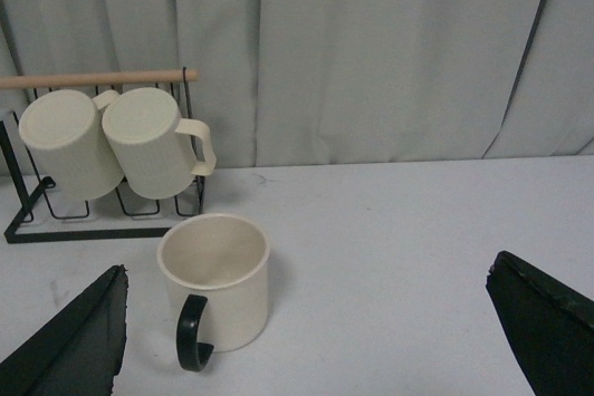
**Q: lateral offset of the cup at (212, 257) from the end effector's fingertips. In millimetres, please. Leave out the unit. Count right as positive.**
-49

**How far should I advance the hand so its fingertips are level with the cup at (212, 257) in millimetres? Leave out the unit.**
255

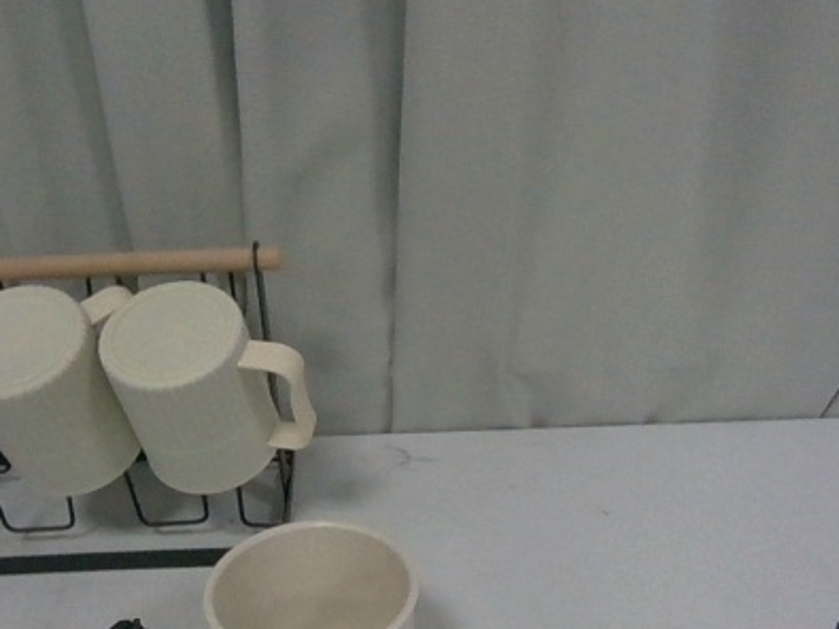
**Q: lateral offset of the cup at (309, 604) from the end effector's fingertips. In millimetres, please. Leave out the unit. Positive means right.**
-49

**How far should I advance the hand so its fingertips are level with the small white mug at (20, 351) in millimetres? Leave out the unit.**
309

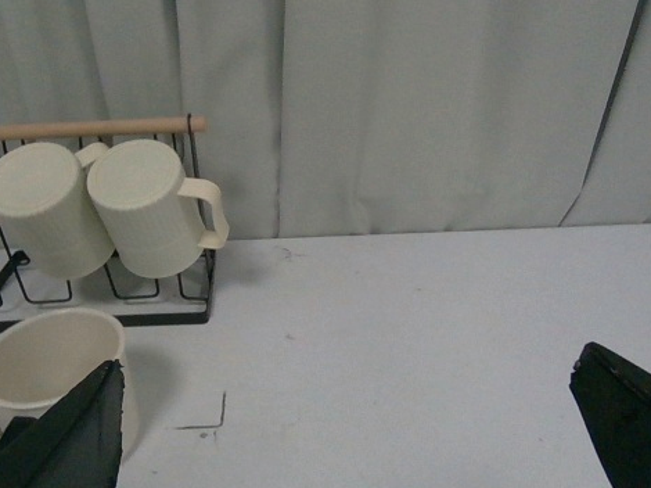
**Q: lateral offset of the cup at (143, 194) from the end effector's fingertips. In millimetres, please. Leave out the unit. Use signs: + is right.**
-112

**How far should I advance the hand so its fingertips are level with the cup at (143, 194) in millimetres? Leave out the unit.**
301

